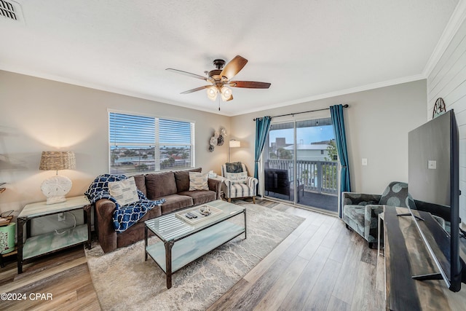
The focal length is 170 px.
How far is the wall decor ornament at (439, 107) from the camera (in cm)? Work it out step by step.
Edge pixels: (438, 97), (438, 115)
Real size ≈ 21.8 cm
Size in pixels = 115 - 97 = 18 px
Depth = focal length * real size / size in pixels = 170 * 21.8 / 18 = 205.9 cm
